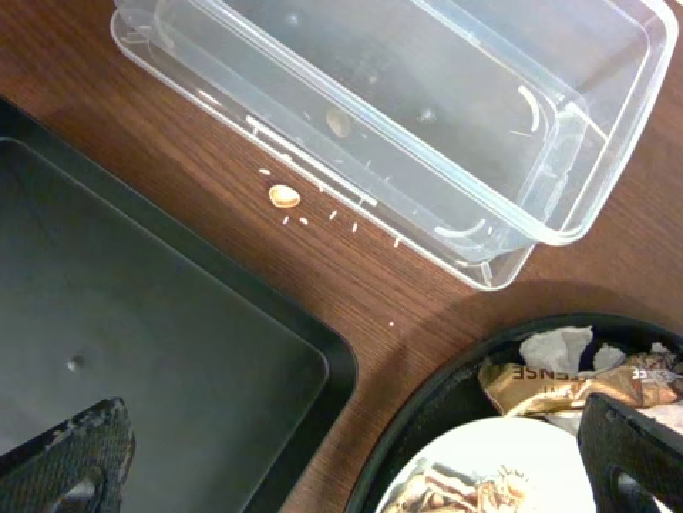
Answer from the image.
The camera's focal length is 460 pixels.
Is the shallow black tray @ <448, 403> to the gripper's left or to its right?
right

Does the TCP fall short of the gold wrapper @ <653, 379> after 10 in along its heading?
No.

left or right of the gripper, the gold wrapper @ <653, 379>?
right

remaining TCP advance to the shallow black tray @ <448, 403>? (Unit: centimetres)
15.6

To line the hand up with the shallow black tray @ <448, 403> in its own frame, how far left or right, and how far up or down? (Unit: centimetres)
5.8 to the right, 14.4 down

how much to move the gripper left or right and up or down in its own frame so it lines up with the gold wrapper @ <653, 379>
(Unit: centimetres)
18.3 to the right, 12.1 down

